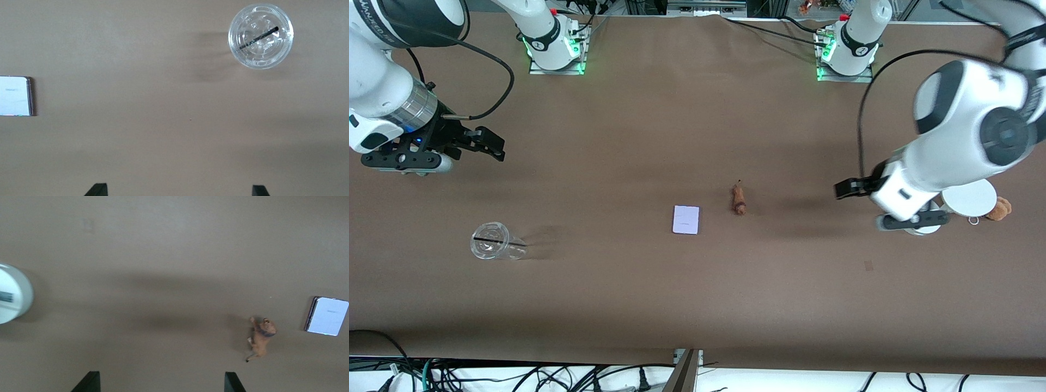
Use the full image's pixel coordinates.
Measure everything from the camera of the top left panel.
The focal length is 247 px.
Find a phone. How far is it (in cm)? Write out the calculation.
Pixel: (13, 96)
Endpoints: (14, 76), (14, 115)
Size in the image = 115 − 76 = 39 px
Physical size ≈ 8.7 cm
Distance from the camera = focal length × physical size / size in the image = 247 × 8.7 / 39 = 55.1 cm
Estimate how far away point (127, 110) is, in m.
0.539
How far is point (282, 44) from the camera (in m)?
0.370
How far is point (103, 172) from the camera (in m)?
0.563
